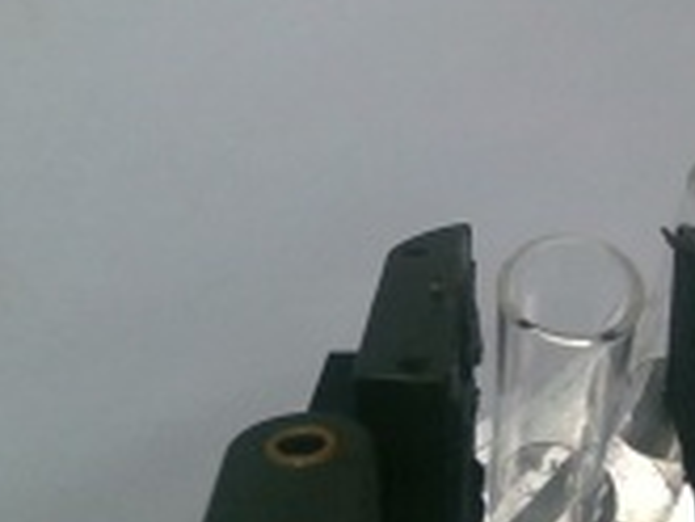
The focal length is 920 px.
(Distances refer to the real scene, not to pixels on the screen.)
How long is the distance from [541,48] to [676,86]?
4.4 cm

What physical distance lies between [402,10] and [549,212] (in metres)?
0.094

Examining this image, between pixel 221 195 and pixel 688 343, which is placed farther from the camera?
pixel 221 195

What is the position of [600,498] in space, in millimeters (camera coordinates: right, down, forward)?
(29, 28, 102)

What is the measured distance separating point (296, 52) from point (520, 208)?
0.091m

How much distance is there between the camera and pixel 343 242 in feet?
0.800

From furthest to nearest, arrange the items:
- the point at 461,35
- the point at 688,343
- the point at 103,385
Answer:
the point at 461,35
the point at 103,385
the point at 688,343

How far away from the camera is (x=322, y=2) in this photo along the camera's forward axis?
30.4 centimetres

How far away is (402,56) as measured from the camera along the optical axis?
28.7 cm

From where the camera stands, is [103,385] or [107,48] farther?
[107,48]

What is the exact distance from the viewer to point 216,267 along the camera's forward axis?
24.2 centimetres

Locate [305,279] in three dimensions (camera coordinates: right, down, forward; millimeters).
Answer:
(-10, 5, 237)

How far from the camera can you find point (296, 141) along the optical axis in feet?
0.875

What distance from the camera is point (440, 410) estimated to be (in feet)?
0.252

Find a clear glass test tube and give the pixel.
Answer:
(558, 397)

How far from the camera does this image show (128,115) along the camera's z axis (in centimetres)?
27.8

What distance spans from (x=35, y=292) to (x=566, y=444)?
0.183m

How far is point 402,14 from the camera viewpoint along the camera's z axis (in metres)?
0.299
